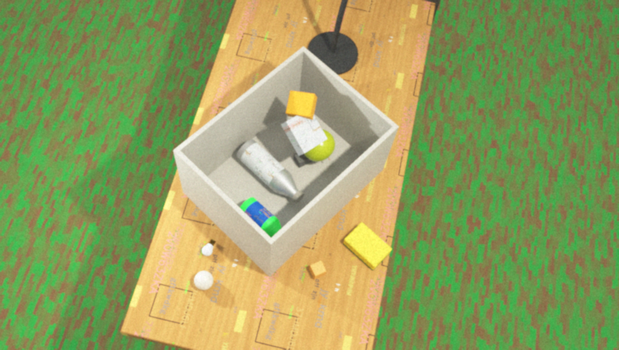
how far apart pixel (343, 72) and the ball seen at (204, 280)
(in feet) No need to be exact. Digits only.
2
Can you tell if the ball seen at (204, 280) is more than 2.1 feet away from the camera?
Yes.
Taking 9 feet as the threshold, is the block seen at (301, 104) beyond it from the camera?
No.
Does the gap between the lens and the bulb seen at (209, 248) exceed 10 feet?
No.
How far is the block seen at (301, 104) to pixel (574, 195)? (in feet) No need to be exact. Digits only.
4
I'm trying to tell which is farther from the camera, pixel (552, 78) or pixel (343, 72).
pixel (552, 78)
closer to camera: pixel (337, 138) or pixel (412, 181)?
pixel (337, 138)
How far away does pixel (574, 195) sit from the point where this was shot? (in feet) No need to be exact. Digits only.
8
